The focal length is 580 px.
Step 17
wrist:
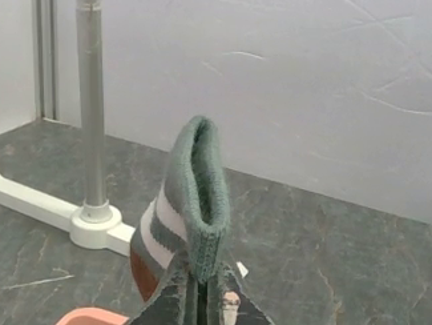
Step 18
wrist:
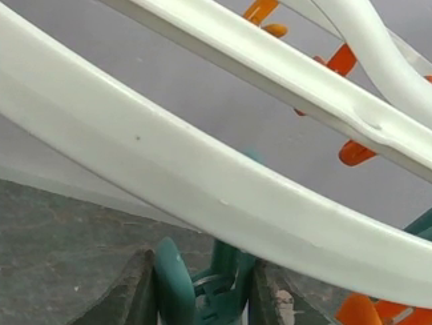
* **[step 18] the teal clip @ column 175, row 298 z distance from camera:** 13.3 centimetres
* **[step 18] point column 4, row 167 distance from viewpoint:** 66.7 centimetres
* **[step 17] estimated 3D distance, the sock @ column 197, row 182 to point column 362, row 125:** 69.7 centimetres
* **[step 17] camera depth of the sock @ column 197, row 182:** 14.1 centimetres
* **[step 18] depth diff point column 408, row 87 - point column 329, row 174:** -53.0 centimetres
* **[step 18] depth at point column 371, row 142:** 19.8 centimetres
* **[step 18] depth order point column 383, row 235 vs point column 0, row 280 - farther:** point column 0, row 280
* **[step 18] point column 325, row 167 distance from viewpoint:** 78.0 centimetres
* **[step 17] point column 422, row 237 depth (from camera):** 73.2 centimetres
